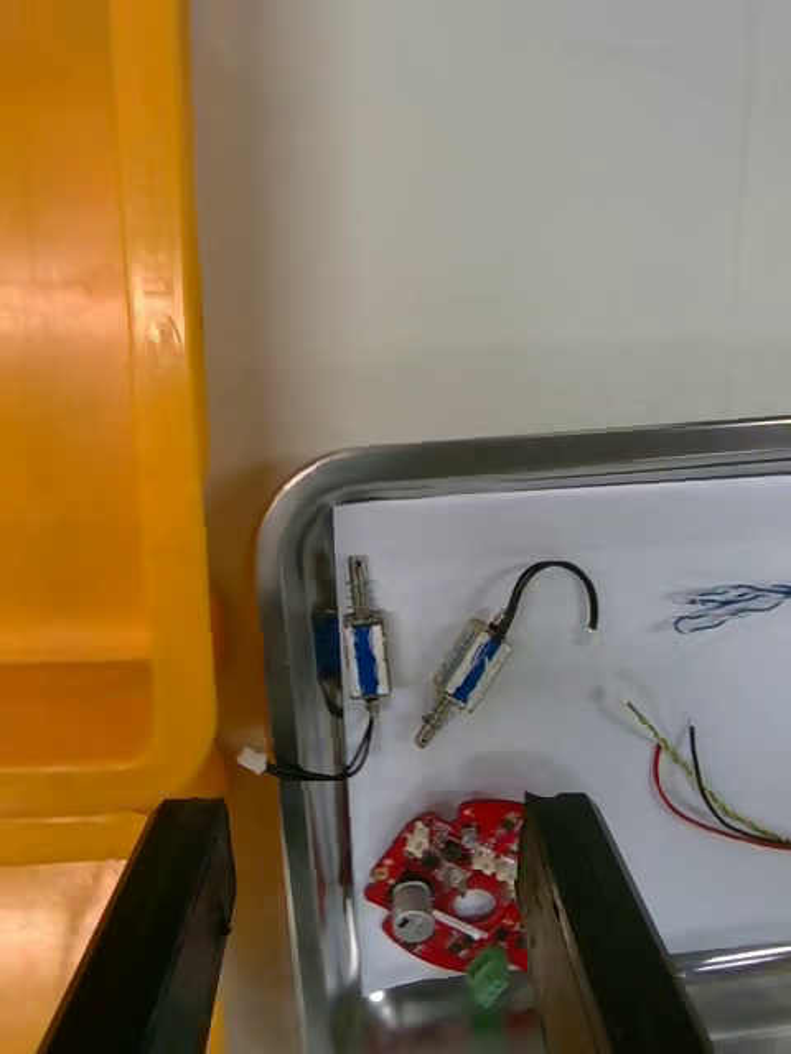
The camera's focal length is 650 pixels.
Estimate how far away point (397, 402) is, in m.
0.240
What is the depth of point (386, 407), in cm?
24.0
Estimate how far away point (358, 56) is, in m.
0.222
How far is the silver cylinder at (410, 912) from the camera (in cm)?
25.4
